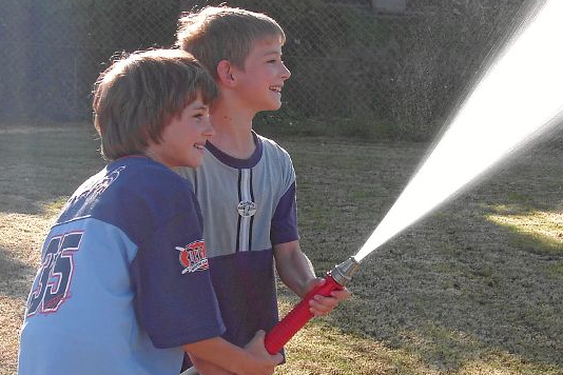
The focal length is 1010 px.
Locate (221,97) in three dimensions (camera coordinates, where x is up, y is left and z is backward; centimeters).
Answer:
(24, 16, -267)

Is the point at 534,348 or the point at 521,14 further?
the point at 521,14

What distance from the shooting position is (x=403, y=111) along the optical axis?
10101 millimetres

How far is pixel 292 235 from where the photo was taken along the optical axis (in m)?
2.76

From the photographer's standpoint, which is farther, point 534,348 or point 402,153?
point 402,153

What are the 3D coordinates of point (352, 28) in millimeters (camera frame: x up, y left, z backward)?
(1736, -778, -11085)

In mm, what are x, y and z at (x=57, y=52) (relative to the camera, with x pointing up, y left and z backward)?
(1415, 2340, -10478)

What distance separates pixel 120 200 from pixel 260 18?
0.92 metres

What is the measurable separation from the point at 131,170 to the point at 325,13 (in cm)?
869

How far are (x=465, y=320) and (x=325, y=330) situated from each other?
2.00 ft

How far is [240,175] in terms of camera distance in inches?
103

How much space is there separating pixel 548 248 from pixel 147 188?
13.2 feet

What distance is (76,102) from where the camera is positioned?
10462 millimetres

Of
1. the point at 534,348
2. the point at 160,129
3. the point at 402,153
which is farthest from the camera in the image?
the point at 402,153

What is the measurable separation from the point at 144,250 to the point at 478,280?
318cm

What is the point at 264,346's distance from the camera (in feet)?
7.77

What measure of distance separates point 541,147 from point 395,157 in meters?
1.72

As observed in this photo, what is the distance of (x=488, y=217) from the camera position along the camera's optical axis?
6.35 m

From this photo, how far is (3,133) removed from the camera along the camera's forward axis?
9.48 m

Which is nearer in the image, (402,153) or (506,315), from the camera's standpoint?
(506,315)

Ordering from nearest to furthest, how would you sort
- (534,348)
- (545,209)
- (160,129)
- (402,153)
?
1. (160,129)
2. (534,348)
3. (545,209)
4. (402,153)

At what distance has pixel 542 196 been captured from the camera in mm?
7220

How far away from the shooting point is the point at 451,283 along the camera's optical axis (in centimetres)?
484
